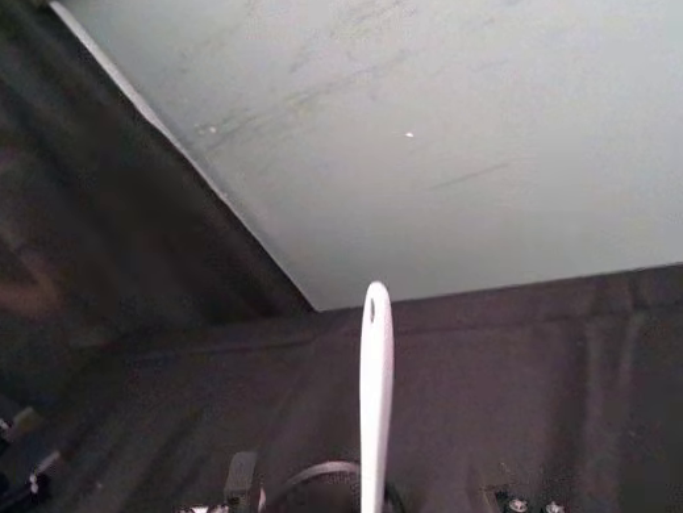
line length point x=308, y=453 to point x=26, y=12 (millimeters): 814
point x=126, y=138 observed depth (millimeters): 890
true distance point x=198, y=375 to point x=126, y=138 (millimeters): 489
